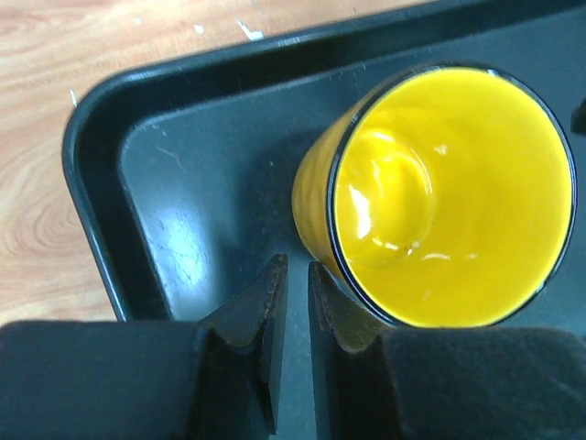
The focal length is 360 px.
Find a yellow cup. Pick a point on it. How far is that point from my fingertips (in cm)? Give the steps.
Where the fingertips would meet: pixel (296, 268), depth ~ 14.9 cm
Yellow cup: pixel (434, 197), depth ~ 17.3 cm
Ahead = object depth - fingertip depth = 17.3 - 14.9 = 2.4 cm
Right of the fingertips ~ 6.7 cm
Down from the fingertips ~ -3.1 cm
Straight-line distance = sqrt(ahead**2 + right**2 + down**2) = sqrt(2.4**2 + 6.7**2 + (-3.1)**2) = 7.8 cm
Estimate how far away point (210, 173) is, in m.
0.179
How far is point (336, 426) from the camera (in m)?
0.070
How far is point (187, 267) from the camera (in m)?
0.180
